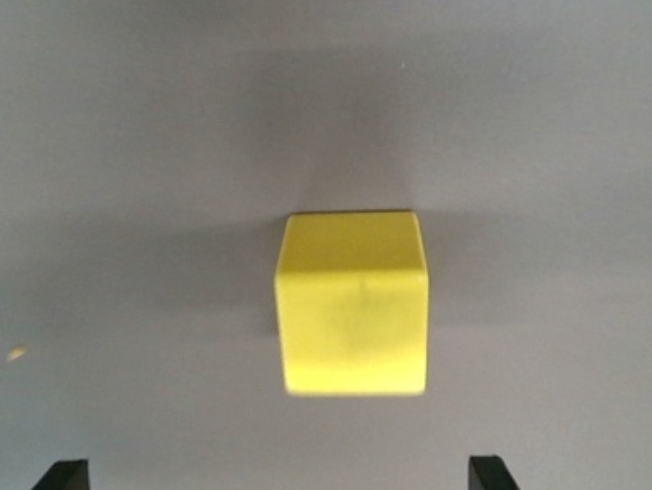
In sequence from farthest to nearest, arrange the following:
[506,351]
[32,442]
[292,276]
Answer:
[32,442], [506,351], [292,276]

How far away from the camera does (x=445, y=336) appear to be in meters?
0.270

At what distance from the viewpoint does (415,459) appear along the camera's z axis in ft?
0.992

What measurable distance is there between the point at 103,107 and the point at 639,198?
200 millimetres

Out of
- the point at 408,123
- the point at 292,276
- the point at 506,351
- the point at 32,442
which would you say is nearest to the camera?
the point at 292,276

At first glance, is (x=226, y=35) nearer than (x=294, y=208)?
Yes

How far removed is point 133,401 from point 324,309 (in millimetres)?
133

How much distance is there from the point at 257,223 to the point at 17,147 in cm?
9.5

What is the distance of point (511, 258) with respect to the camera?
0.826ft

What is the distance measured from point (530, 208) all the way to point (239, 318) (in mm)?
125

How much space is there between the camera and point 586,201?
0.239 m

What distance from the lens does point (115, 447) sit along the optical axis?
0.309 m

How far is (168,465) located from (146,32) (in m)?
0.204

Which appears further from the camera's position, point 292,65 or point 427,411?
point 427,411

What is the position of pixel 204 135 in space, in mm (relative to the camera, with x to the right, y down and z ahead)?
(-44, -40, 235)

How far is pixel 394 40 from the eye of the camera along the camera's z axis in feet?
0.709

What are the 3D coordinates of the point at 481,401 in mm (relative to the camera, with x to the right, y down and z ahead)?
(69, 69, 285)

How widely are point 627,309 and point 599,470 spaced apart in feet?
0.293

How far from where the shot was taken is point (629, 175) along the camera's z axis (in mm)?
234

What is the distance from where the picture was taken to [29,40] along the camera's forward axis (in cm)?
22.2

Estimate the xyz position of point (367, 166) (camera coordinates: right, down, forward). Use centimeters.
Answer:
(1.5, -2.9, 23.8)

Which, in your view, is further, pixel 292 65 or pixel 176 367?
pixel 176 367

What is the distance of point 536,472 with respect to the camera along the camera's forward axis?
0.992 ft
